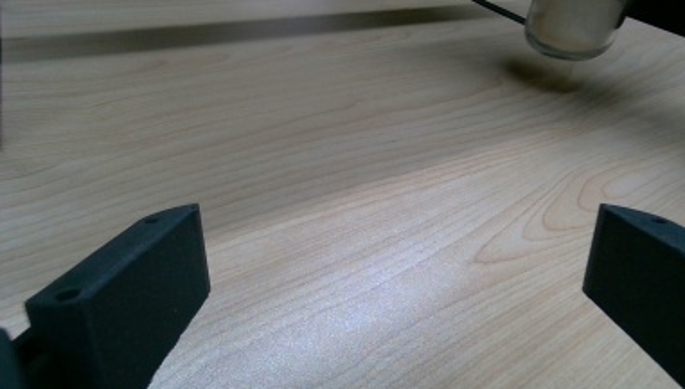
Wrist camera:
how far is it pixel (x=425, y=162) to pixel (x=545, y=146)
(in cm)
8 cm
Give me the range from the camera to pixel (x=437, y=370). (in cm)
11 cm
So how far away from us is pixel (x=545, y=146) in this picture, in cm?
22 cm
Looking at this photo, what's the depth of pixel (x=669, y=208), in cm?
19 cm
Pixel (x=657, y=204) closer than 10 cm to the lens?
nope
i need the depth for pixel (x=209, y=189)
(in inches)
6 in
